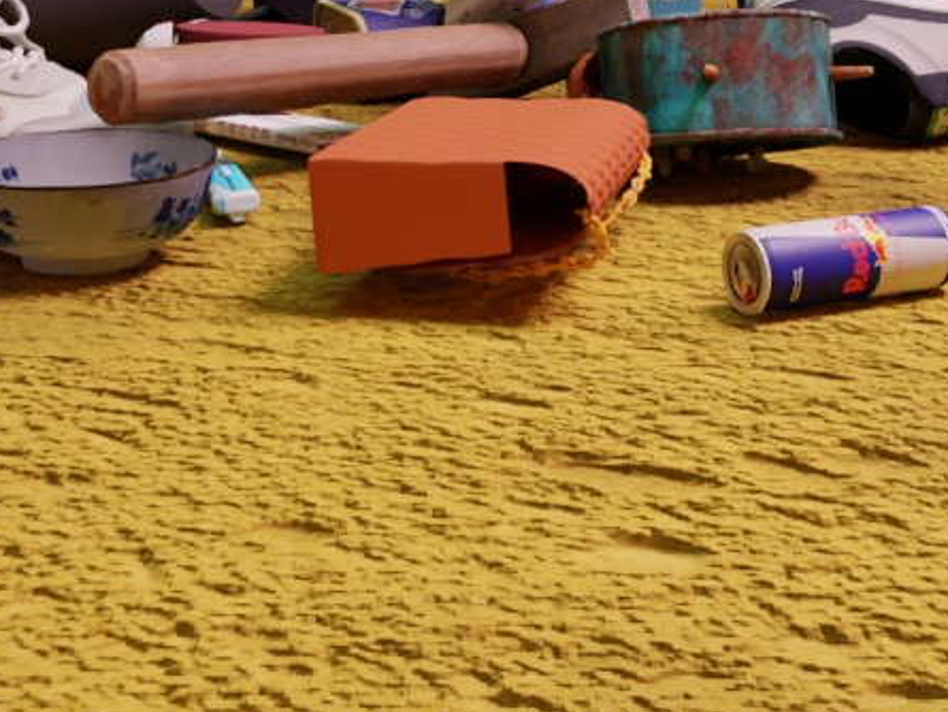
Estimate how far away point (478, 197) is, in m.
0.776
